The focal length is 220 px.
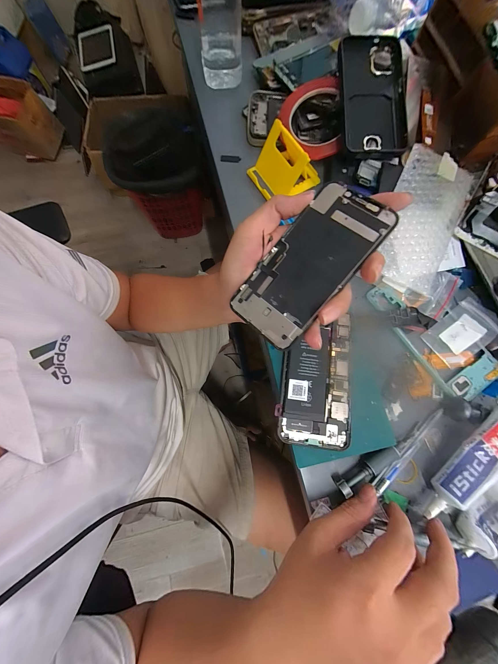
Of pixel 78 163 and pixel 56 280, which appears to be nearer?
pixel 56 280

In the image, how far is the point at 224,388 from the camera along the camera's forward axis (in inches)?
38.85

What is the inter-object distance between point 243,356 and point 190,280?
554 millimetres

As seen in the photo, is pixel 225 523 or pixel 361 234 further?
pixel 225 523

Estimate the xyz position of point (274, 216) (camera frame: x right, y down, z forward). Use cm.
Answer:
(2.3, -10.6, 20.4)

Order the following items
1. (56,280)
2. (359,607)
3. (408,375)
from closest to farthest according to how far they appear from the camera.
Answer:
(359,607) → (56,280) → (408,375)

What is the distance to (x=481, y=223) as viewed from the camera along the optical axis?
11.00 inches

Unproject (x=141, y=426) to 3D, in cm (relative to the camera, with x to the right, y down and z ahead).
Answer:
(-16.2, 14.2, 33.7)

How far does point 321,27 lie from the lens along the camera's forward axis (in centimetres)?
35.6

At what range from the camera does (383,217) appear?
0.184m

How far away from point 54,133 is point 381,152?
1608 mm

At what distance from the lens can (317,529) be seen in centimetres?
20.9

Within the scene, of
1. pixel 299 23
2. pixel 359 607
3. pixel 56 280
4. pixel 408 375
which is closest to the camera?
pixel 359 607

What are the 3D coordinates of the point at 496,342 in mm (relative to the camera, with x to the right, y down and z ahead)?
(289, 12, 270)

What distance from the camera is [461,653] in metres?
0.198

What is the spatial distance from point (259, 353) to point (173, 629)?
1.954 feet

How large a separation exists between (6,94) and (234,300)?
1.812m

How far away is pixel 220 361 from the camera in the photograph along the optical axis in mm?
996

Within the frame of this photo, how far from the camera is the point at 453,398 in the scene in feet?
0.851

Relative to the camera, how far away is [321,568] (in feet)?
0.596

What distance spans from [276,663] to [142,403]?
0.952ft

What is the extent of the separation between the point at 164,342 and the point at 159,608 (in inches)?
15.43

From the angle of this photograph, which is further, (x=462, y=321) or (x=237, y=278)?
(x=462, y=321)
